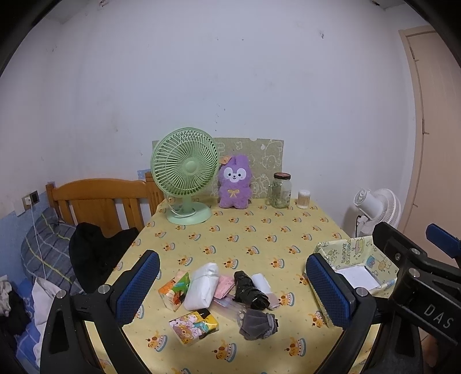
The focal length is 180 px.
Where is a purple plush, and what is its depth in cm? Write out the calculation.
Location: (234, 175)
Edges: (235, 156), (235, 207)
Size in pixels = 207 - 156 = 51 px
Actual size: about 22.0 cm
Distance = focal length * actual size / size in pixels = 180 * 22.0 / 51 = 77.6 cm
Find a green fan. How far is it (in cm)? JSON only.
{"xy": [184, 164], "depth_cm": 48.5}
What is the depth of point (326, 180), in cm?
81.7
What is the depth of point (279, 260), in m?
0.43
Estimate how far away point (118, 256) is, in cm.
73.8
